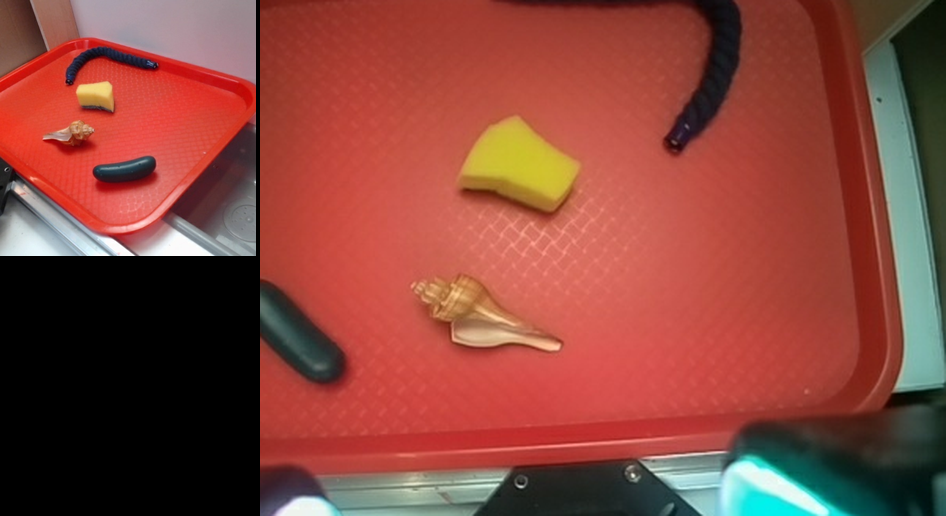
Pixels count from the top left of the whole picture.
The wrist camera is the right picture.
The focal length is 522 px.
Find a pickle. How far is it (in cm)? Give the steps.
Location: (292, 331)
Endpoints: (274, 349), (307, 315)
Apparent size = √((307 - 274)² + (349 - 315)²) = 47 px
Actual size ≈ 2.5 cm
Depth = focal length · actual size / apparent size = 522 · 2.5 / 47 = 27.8 cm
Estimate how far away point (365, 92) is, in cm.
30.4
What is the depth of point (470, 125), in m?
0.30
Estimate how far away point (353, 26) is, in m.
0.31
